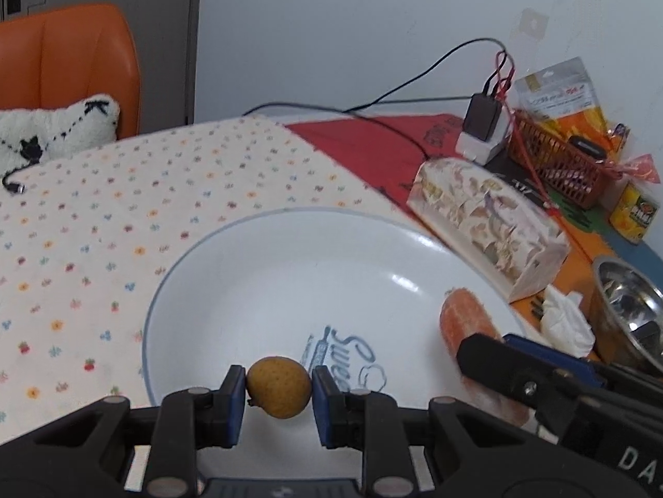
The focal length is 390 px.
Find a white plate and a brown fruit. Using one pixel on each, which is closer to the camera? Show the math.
White plate: at (349, 291), depth ≈ 24.4 cm
Brown fruit: at (277, 380), depth ≈ 13.9 cm
Compare the depths: 13.9 < 24.4
Answer: brown fruit
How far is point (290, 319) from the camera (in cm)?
22.6
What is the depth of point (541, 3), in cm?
44.9
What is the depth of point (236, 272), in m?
0.23
